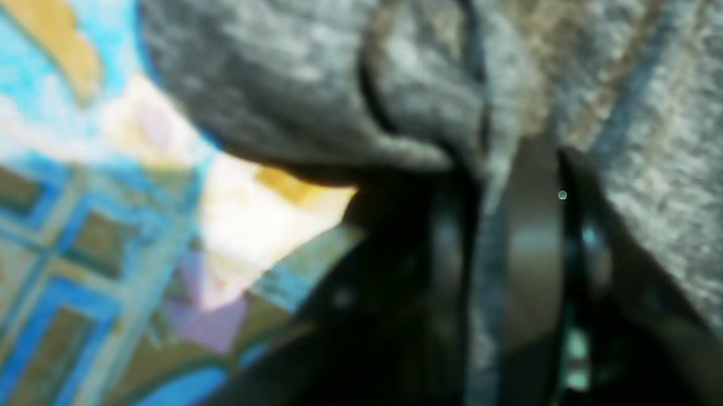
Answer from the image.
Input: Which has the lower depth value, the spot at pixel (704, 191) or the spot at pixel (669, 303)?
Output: The spot at pixel (669, 303)
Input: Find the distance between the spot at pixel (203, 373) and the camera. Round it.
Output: Roughly 0.11m
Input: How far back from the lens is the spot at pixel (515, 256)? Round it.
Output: Roughly 0.09m
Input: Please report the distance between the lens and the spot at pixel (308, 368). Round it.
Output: Roughly 0.08m
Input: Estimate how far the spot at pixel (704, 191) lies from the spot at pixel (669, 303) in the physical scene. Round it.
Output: Roughly 0.06m
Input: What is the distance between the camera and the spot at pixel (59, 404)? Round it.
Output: Roughly 0.10m
